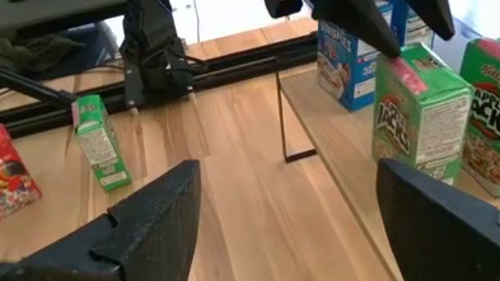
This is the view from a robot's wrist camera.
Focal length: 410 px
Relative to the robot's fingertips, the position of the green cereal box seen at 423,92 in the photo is higher.
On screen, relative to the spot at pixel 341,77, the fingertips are lower.
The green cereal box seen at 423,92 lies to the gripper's right.
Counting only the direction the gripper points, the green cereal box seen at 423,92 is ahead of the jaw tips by 0.175 meters.
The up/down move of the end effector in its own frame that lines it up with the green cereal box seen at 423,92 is 0.037 meters down.
